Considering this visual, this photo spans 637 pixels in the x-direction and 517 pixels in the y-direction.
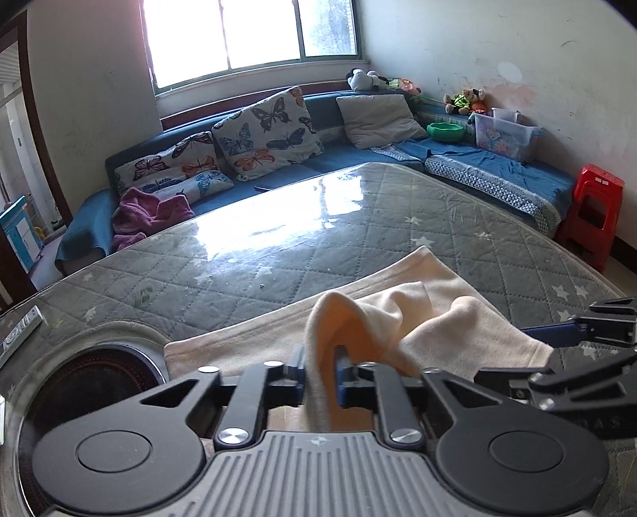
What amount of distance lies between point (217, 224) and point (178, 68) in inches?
93.93

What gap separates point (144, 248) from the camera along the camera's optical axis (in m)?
0.415

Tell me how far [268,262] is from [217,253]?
0.082 metres

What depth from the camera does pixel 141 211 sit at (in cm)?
112.6

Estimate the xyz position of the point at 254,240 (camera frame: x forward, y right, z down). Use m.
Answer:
(0.388, -0.090, -0.054)

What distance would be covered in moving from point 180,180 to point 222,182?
24.7 centimetres

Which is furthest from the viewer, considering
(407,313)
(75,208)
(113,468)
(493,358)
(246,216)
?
(75,208)

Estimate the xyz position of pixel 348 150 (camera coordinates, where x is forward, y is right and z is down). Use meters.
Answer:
(1.756, 0.179, -0.827)

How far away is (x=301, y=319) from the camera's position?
26.2cm

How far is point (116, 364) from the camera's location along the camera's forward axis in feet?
0.799

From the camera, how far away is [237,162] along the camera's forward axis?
154.2 cm

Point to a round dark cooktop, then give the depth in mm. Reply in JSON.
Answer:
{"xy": [96, 382], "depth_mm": 225}

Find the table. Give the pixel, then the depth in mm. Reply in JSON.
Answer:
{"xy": [358, 223], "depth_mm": 395}

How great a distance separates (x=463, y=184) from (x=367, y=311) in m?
1.478

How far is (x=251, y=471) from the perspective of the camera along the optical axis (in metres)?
0.048

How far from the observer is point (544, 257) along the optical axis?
0.295 meters

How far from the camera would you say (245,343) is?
9.72 inches

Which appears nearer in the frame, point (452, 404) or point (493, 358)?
point (452, 404)

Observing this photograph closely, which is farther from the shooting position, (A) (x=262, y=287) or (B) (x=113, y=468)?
(A) (x=262, y=287)
